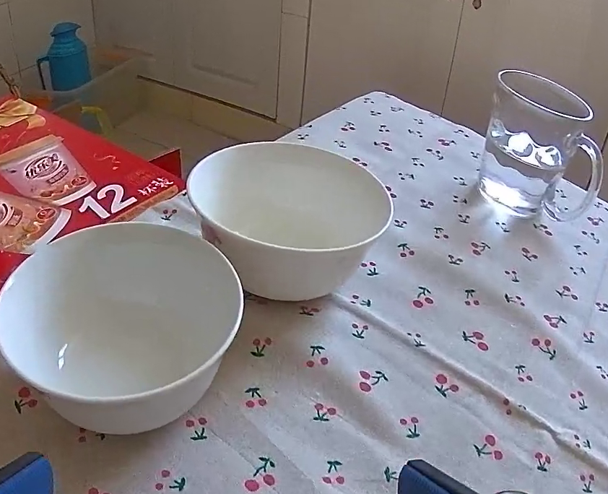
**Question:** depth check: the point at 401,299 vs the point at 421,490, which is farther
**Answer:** The point at 401,299.

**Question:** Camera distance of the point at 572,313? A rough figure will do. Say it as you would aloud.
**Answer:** Thirty-three centimetres.

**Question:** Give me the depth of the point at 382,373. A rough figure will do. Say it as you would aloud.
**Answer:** Twenty-seven centimetres.

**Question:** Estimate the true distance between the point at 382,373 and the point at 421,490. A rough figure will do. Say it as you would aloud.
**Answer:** Sixteen centimetres.

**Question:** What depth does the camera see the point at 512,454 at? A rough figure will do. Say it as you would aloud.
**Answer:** Twenty-four centimetres.

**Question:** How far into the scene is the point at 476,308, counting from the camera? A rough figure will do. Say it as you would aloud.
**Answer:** Thirty-two centimetres.

